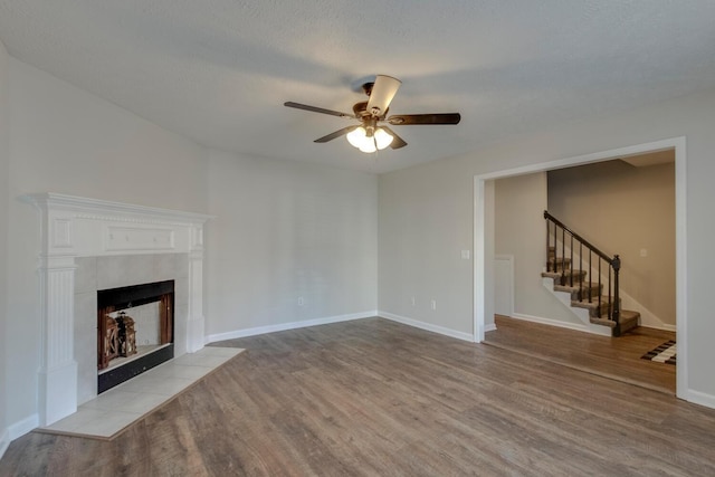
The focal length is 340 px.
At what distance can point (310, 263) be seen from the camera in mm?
5359

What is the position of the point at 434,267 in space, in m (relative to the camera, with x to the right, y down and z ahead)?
(1.13, 0.43, 5.09)

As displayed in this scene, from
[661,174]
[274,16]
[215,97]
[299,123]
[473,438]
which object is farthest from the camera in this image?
[661,174]

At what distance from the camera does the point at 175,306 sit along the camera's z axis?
3.86 m

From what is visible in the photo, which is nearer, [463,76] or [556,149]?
[463,76]

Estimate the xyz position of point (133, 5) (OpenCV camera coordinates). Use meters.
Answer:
(-1.16, -1.20, 1.78)

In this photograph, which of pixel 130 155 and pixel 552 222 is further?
pixel 552 222

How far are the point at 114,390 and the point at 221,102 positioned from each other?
8.81ft

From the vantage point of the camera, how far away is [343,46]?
6.98 ft

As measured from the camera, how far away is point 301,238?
526 cm

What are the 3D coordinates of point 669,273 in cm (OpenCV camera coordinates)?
(480, 53, 530)

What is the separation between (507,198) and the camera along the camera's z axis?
607 cm

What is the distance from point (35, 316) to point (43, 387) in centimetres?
50

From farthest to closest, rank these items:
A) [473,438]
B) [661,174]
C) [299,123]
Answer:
[661,174] > [299,123] > [473,438]

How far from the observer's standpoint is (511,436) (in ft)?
7.68

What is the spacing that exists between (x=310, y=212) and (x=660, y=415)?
4.45 meters

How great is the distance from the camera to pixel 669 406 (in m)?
2.75

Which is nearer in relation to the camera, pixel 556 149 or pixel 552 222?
pixel 556 149

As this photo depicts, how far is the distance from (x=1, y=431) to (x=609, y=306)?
675 cm

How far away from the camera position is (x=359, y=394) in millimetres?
2984

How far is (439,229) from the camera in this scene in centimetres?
500

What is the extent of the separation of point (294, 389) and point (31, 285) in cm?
212

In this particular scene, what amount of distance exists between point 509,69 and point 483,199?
2270 mm
